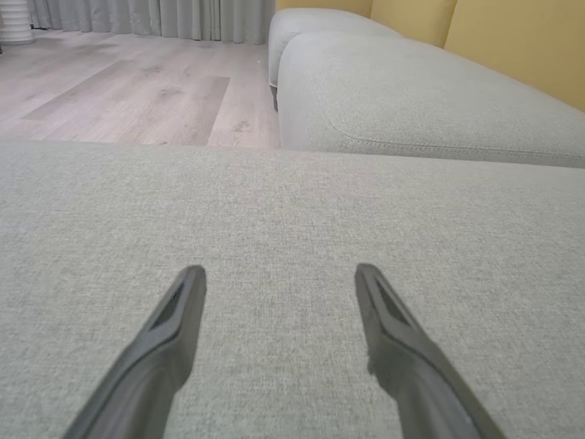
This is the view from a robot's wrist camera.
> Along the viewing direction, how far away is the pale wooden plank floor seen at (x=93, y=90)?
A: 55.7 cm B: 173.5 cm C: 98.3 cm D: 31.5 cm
B
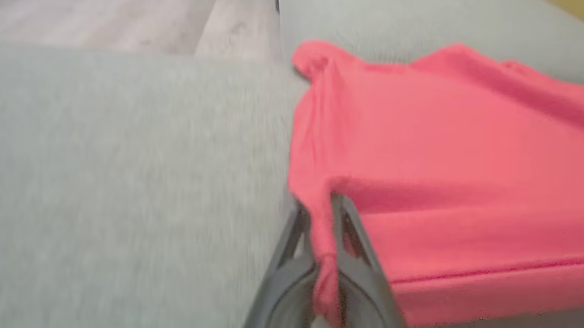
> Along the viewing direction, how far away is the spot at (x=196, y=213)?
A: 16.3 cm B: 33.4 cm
A
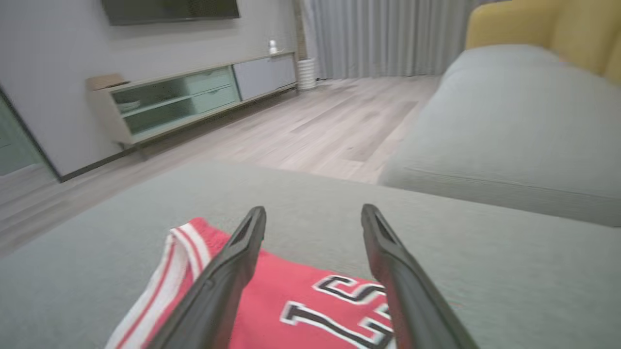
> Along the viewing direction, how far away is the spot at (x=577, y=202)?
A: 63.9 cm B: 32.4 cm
B
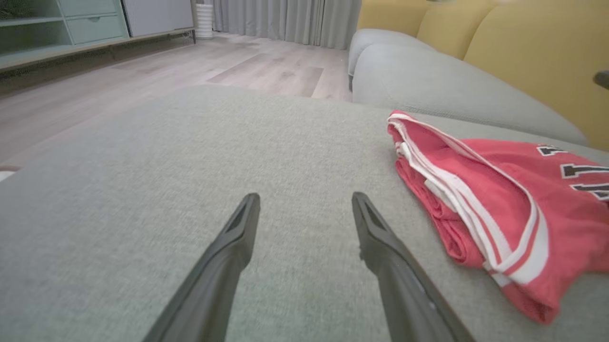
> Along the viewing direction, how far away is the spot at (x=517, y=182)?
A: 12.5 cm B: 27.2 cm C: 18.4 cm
C
